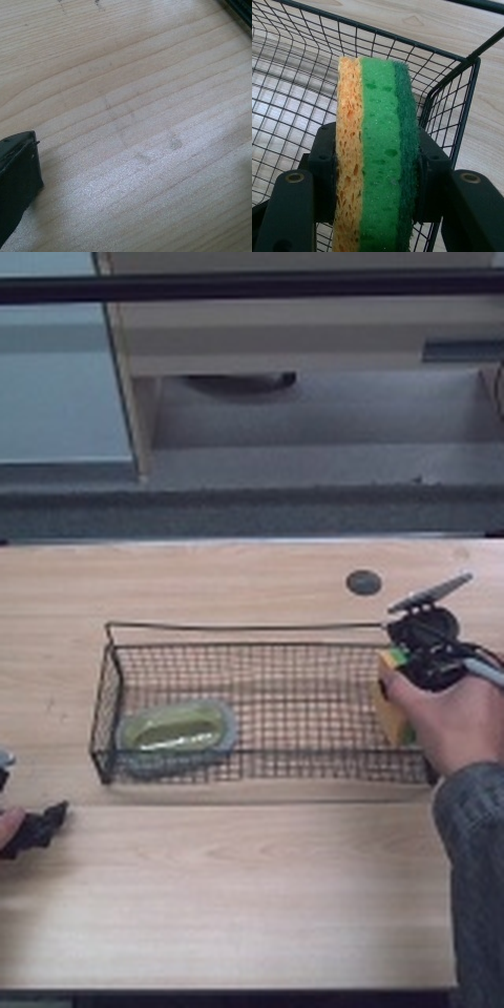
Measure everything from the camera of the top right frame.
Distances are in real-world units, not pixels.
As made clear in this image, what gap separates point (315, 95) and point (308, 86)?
0.038ft

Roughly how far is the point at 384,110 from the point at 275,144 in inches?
5.73

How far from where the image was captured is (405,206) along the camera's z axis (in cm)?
7.6

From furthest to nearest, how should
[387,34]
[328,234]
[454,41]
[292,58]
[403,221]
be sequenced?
[454,41] > [292,58] > [328,234] > [387,34] > [403,221]

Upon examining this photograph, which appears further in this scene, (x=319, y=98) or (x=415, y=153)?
(x=319, y=98)

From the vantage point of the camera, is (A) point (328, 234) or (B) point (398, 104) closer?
(B) point (398, 104)

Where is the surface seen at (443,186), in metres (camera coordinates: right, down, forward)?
(0.022, 0.020, 0.080)

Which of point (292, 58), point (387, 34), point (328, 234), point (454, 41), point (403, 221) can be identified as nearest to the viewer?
point (403, 221)

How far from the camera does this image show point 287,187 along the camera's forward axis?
64 millimetres

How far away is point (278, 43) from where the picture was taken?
20.7 cm

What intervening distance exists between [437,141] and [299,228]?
6.84 inches

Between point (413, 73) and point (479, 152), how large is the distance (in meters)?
0.091

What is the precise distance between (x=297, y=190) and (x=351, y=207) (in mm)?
19

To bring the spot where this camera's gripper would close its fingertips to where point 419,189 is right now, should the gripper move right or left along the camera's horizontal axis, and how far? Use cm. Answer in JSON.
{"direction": "right", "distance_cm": 2.0}

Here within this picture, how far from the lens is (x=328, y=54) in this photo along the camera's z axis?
0.692 feet

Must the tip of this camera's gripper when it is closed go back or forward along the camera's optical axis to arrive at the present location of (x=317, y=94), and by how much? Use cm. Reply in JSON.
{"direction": "forward", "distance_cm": 9.1}

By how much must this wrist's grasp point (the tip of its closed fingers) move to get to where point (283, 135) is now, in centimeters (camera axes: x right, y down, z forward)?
(-7.8, 0.0, 8.0)

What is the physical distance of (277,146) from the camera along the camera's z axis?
190 mm

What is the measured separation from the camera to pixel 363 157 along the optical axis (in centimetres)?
7.5

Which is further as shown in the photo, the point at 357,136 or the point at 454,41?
the point at 454,41

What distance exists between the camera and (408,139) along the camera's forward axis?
7.9 cm

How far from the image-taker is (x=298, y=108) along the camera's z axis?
19.8 cm

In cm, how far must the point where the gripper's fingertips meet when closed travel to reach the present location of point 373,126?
3.7

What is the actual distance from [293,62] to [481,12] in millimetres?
192

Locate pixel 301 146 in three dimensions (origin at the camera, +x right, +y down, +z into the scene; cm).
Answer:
(-6.7, 1.8, 19.3)

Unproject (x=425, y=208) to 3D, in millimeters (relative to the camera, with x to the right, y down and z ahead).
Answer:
(16, 29, 82)

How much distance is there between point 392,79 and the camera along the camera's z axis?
8.6 centimetres
